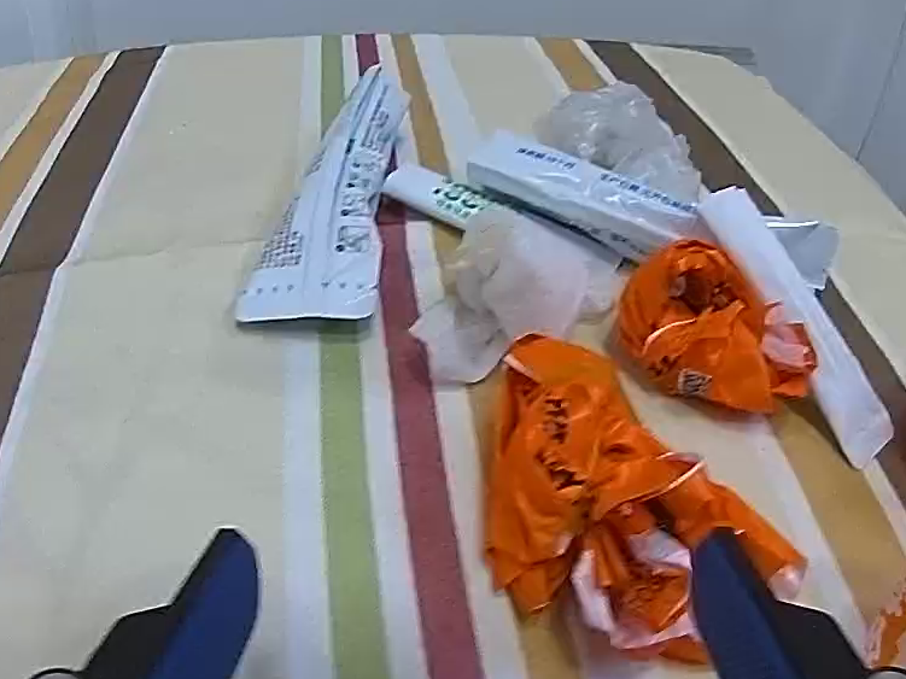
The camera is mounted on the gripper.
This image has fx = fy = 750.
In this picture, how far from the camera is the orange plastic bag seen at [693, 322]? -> 201 millimetres
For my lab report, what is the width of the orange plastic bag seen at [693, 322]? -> 53 millimetres
